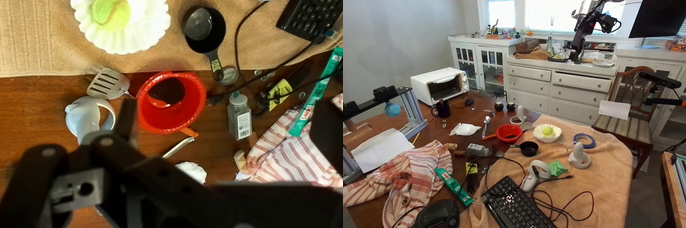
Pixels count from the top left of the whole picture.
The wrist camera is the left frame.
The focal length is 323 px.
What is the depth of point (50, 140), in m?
0.656
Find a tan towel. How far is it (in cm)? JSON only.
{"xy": [23, 5], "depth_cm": 51.5}
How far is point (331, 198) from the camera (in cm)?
9.0
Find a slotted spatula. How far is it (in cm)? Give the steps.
Pixel: (107, 84)
Edge pixels: (110, 68), (110, 99)
Apparent size = 99 - 68 = 31 px
Real size ≈ 6.1 cm
Distance from the camera = focal length × real size / apparent size = 323 × 6.1 / 31 = 63.6 cm
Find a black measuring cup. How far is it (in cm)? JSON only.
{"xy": [216, 31], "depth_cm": 62.3}
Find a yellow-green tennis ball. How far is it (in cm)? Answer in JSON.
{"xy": [111, 11], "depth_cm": 50.5}
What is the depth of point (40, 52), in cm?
55.8
